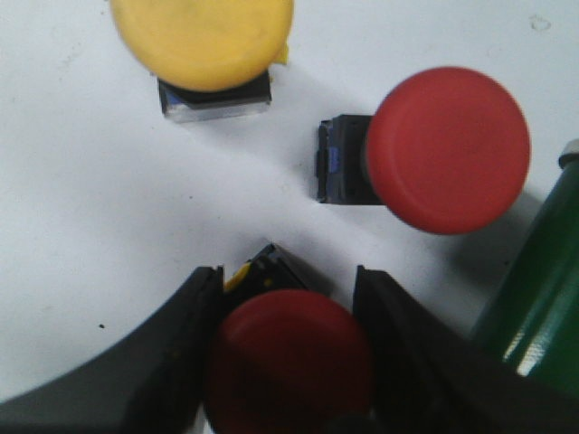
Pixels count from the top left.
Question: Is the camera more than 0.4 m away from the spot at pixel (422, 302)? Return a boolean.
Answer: false

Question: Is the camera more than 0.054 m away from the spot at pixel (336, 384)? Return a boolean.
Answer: true

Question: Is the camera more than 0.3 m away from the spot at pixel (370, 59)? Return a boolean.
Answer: false

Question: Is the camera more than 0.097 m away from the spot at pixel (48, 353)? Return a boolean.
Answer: true

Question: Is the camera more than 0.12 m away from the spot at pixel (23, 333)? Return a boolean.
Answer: true

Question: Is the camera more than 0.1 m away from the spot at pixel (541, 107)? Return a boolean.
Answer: true

